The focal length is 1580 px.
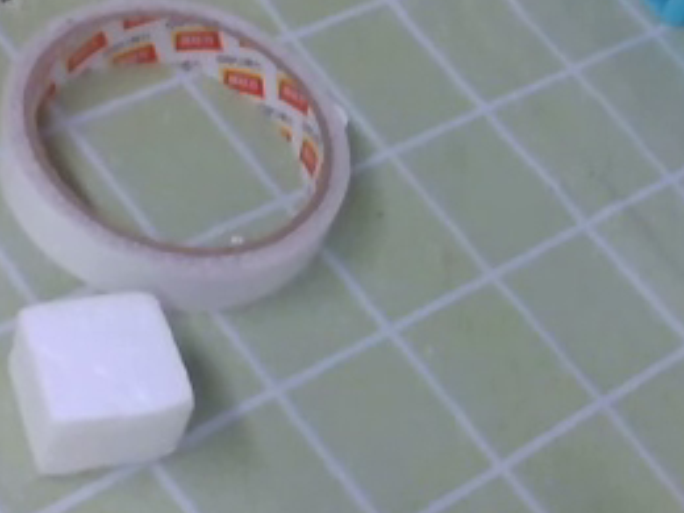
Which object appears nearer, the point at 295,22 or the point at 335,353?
the point at 335,353

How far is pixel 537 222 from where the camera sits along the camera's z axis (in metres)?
0.48

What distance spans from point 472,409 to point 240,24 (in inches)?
5.12

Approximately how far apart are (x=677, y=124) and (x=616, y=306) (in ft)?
0.27

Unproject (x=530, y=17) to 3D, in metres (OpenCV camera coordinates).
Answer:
(0.061, -0.078, 0.527)

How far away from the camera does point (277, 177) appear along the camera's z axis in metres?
0.45

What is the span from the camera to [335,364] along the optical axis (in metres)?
0.42

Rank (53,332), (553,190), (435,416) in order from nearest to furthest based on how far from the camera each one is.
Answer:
(53,332) < (435,416) < (553,190)

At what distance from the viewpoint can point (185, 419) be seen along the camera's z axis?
1.226 ft

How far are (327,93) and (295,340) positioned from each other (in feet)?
0.30

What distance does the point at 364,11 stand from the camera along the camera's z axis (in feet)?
1.66

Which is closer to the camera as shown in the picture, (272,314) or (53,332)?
(53,332)

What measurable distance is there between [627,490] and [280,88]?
150 mm

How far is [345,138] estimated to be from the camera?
0.45 m

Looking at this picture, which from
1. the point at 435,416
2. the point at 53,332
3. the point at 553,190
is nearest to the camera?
the point at 53,332

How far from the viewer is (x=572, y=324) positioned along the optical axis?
0.46 metres

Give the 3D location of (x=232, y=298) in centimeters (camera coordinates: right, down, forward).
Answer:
(-2.9, 1.1, 42.1)

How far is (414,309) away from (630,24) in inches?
6.09

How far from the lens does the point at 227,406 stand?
1.328ft

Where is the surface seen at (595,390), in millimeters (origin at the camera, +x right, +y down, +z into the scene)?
(71, 38, 445)

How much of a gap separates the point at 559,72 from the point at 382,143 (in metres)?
0.08

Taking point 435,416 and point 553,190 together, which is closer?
point 435,416

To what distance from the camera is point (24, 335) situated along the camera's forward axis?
1.205 feet
